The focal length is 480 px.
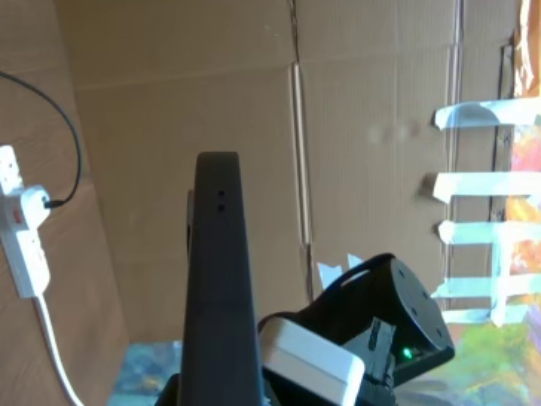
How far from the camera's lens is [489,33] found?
955 mm

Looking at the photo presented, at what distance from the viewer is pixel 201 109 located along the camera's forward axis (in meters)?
0.97

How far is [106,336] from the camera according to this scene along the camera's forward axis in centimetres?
96.5

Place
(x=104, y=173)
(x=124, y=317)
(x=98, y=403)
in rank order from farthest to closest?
(x=124, y=317)
(x=104, y=173)
(x=98, y=403)

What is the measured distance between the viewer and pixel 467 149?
102.5 cm

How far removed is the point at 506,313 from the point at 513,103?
488 mm

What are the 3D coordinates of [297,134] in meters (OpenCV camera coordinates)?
(0.053, -0.137, 0.995)

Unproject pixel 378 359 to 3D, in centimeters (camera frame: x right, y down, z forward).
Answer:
(5.9, 8.6, 26.8)

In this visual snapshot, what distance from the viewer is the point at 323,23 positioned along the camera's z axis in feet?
3.05

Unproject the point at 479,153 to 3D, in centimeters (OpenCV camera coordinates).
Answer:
(42.2, -9.8, 103.1)

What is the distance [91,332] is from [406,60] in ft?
2.62

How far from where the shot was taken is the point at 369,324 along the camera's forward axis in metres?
0.27

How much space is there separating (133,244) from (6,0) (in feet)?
1.79

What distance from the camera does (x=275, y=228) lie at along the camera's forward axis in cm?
105.8

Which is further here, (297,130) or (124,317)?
(124,317)

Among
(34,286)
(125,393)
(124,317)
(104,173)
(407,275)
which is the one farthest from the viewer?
(125,393)

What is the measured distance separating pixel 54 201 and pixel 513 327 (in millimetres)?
1067

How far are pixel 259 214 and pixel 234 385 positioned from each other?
3.200 ft

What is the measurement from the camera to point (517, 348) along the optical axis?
1.20 meters

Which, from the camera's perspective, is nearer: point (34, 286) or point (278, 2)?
point (34, 286)

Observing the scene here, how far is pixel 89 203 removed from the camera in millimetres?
974

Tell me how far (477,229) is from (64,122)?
34.74 inches
